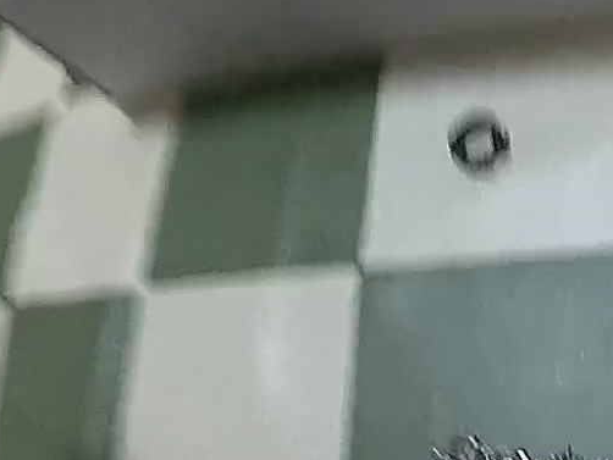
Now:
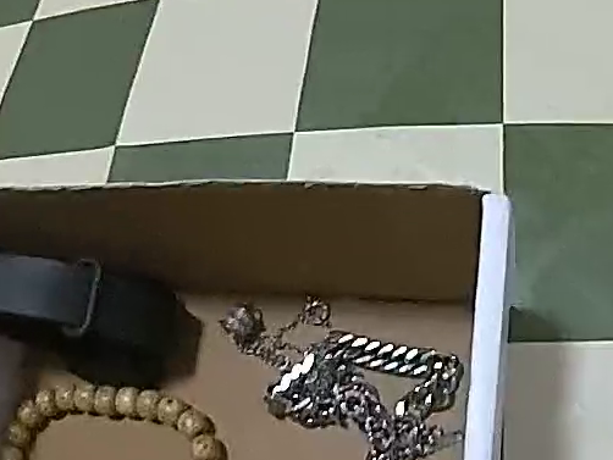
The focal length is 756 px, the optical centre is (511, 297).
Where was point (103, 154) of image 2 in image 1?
out of view
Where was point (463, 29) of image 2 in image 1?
out of view
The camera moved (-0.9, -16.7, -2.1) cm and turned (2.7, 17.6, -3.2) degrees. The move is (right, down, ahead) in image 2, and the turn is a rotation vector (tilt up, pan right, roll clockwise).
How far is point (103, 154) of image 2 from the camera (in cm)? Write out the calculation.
Same point in image 1: out of view, so can't triangulate
Estimated depth ≈ 26.0 cm
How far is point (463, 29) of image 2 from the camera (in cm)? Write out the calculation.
Same point in image 1: out of view, so can't triangulate
Estimated depth ≈ 27.5 cm
